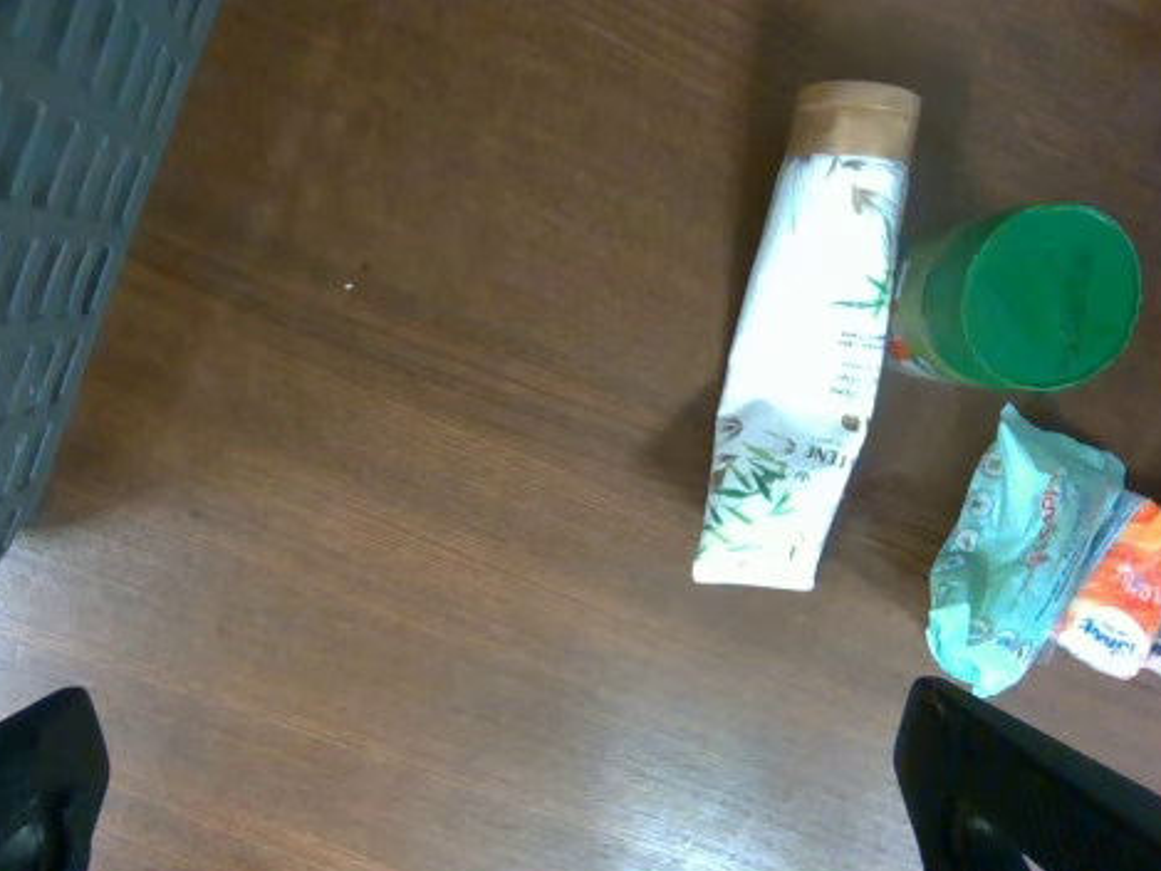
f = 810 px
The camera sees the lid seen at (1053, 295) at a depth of 0.281 m.
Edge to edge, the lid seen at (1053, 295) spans 0.064 m.
